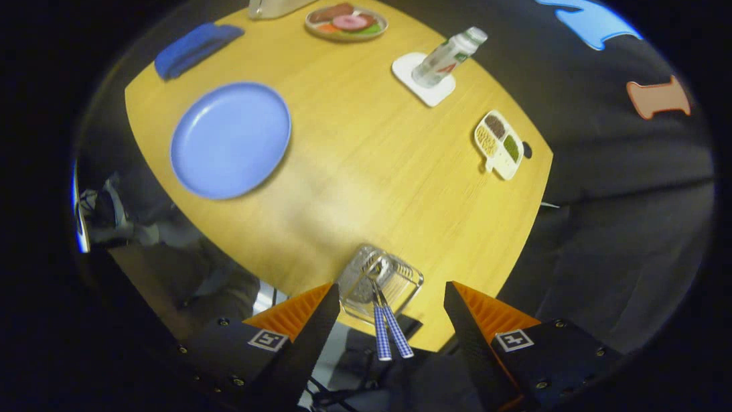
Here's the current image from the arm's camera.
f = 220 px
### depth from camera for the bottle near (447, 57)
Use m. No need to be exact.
0.26 m.

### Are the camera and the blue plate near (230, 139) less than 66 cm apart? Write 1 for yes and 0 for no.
1

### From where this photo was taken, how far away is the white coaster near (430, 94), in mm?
364 mm.

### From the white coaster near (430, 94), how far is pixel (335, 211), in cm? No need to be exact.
32 cm.

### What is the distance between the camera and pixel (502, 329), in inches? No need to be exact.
3 in.

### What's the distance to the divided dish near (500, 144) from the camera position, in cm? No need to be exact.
39 cm.

